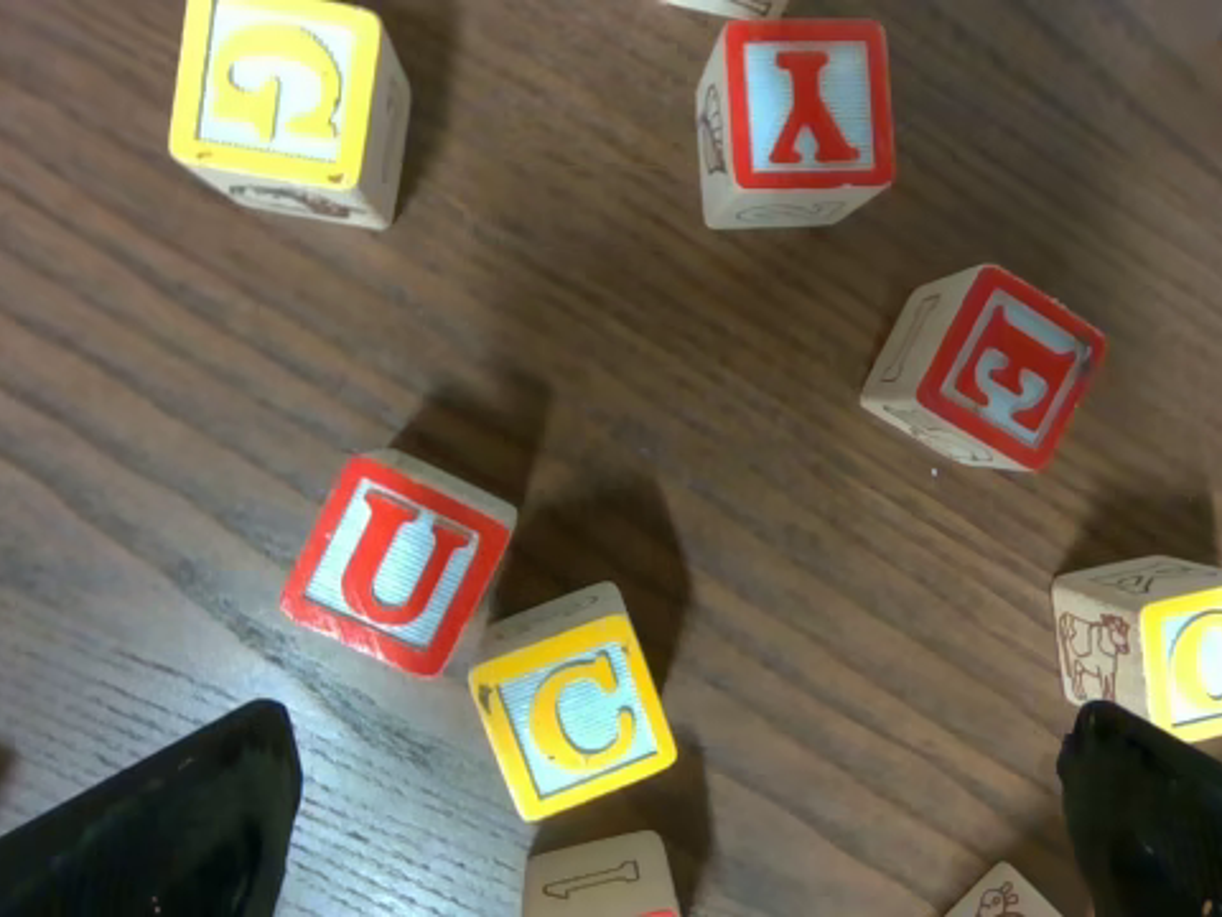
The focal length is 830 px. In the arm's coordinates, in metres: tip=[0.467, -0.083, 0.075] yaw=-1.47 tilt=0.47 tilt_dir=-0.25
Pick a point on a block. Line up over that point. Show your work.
Block: pixel (561, 686)
Where the gripper would land: (617, 645)
Gap right in the image: about -0.010 m
Gap up in the image: about -0.007 m
Image right, in the arm's axes = (cos(yaw), sin(yaw)) = (cos(-1.47), sin(-1.47)) = (0.101, -0.995)
Image up, in the arm's axes = (-sin(yaw), cos(yaw)) = (0.995, 0.101)
Move = gap right * image right + gap up * image up = -0.010 * (0.101, -0.995) + (-0.007) * (0.995, 0.101) = (-0.008, 0.009) m
Goal = tip + move = (0.467, -0.083) + (-0.008, 0.009) = (0.459, -0.074) m
Length of the move = sqrt((-0.008)^2 + 0.009^2) = 0.012 m
Lined up to begin with (within 0.02 m)? 0.012 < 0.02, so yes
